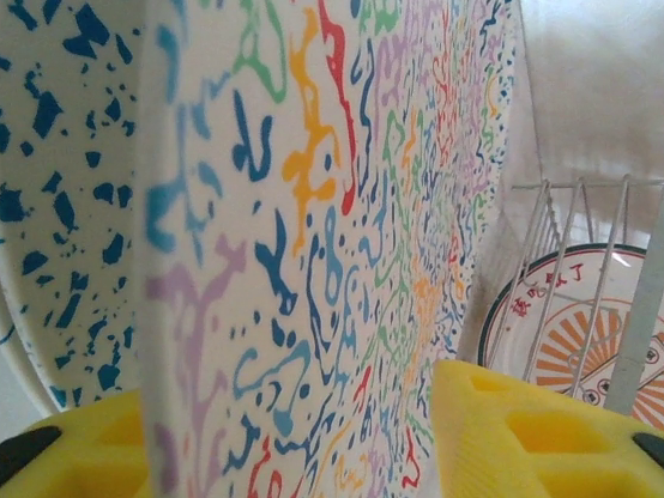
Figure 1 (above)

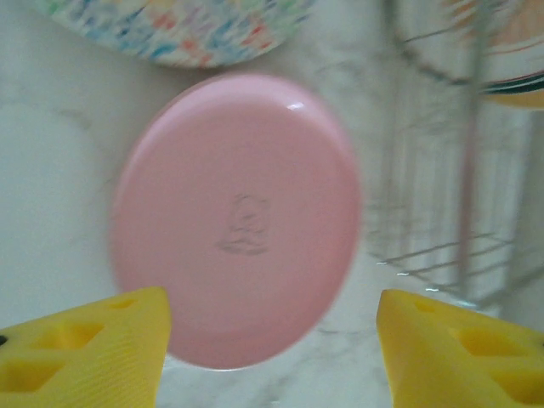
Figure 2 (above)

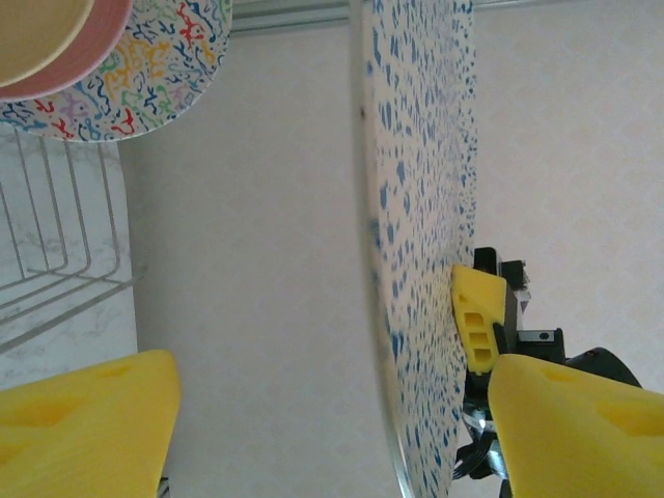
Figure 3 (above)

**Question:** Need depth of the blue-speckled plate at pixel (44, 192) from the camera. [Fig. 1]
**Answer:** 3.2 inches

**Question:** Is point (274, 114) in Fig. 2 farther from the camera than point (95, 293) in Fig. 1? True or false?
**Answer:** True

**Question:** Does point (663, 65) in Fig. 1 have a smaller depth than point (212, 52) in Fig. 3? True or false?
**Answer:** True

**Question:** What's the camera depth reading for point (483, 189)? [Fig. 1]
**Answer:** 10.1 inches

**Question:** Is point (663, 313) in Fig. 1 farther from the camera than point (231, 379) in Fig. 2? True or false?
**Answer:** True

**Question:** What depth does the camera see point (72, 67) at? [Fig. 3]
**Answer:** 10.9 inches

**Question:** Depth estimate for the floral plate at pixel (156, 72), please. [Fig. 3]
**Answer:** 14.1 inches

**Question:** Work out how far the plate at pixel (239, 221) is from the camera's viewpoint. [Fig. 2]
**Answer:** 9.6 inches

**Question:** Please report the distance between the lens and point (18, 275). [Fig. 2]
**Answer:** 6.6 inches

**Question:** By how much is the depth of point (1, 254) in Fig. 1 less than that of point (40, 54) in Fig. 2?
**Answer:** 3.5 inches

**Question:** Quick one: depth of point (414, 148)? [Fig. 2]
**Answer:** 14.8 inches

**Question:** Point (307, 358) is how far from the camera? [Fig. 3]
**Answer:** 25.4 inches

